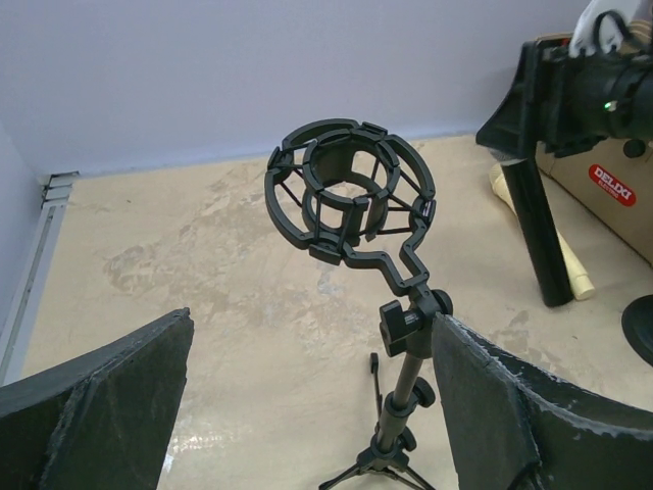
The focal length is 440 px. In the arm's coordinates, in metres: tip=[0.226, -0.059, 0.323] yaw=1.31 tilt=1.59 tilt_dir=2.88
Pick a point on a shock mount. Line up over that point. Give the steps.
Shock mount: at (331, 138)
Spot straight below the gripper: below the picture
Offset right in the picture ≈ 0.005 m
Offset up in the picture ≈ 0.133 m
Picture right, in the arm's axes = (cos(yaw), sin(yaw)) = (cos(1.31), sin(1.31)) = (0.258, 0.966)
Picture up, in the arm's axes = (-sin(yaw), cos(yaw)) = (-0.966, 0.258)
Move = offset right * picture right + offset up * picture up = 0.005 * (0.258, 0.966) + 0.133 * (-0.966, 0.258) = (-0.127, 0.039) m
Target = tip + move = (0.226, -0.059) + (-0.127, 0.039) = (0.099, -0.020) m
Distance to move = sqrt((-0.127)^2 + 0.039^2) = 0.133 m
Lined up to begin with (within 0.02 m)? 0.133 >= 0.02, so no
